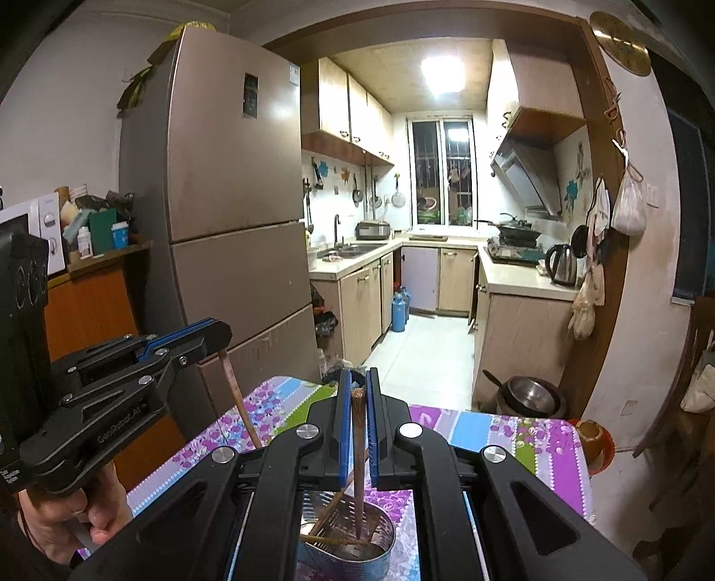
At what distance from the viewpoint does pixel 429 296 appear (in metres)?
2.83

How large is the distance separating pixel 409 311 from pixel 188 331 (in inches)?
115.08

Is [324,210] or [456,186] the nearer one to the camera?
[324,210]

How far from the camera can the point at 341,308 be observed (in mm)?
1597

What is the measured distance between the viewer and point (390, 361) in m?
2.10

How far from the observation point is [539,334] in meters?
1.16

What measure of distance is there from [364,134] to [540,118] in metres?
1.49

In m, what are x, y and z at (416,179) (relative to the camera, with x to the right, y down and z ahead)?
(0.719, -1.489, 2.982)

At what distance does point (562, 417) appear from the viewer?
922mm

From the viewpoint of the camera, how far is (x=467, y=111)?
2.37 m

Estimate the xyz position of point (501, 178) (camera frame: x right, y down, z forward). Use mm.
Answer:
(1583, -1374, 2470)

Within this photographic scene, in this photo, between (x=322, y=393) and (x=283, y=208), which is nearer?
(x=322, y=393)

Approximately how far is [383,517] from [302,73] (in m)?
2.11

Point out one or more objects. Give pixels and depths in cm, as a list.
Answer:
- flowered tablecloth (514, 436): 43.8 cm

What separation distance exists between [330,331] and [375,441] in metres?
1.58

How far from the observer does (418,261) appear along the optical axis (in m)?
2.74

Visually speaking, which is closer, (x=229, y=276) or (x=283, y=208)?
(x=229, y=276)

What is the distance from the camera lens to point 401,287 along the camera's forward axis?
289.6 cm
